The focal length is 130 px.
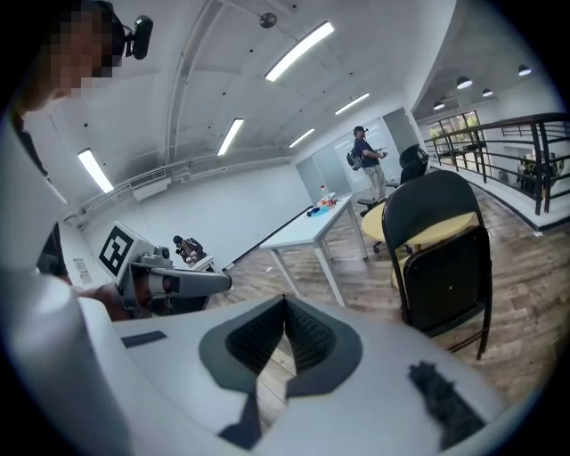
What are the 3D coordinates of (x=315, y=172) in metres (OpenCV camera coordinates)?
(1.249, -2.519, 5.663)

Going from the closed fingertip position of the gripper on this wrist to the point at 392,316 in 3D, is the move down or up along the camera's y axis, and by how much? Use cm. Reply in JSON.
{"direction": "down", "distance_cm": 57.5}

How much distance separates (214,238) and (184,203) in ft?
4.26

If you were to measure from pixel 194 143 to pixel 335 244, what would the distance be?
429.0cm

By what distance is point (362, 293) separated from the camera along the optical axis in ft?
3.42

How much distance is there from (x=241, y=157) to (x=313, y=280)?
4.54m

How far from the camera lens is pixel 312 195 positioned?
20.610 feet

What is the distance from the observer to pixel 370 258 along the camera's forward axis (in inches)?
55.04

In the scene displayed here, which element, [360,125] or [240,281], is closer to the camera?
[240,281]

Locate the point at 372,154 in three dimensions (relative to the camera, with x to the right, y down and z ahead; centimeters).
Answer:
(157.9, -137.9, 206.1)

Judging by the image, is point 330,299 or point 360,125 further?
point 360,125

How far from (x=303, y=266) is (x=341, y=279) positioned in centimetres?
74.1

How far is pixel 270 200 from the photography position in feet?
16.31

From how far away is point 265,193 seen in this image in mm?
4907

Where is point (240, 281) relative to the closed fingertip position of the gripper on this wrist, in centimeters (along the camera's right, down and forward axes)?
(-92.6, 101.0, 237.5)

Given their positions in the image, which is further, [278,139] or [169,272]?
[278,139]

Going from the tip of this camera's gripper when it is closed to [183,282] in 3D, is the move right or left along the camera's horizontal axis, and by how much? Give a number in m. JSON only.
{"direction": "left", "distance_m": 0.120}

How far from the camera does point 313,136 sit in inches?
193.33

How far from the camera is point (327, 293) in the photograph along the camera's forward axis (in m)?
1.27

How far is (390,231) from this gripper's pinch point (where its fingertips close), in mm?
466

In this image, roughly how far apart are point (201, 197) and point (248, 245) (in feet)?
6.76

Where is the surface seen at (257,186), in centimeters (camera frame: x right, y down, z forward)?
(-110.6, -155.1, 475.0)

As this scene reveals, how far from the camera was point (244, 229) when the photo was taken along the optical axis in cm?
416.8

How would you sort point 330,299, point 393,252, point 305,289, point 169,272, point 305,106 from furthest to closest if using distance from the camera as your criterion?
point 305,106, point 305,289, point 330,299, point 393,252, point 169,272

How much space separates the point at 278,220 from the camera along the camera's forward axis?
16.580 ft

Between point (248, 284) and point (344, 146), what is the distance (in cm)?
554.2

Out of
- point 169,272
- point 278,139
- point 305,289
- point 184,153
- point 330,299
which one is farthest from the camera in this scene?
point 278,139
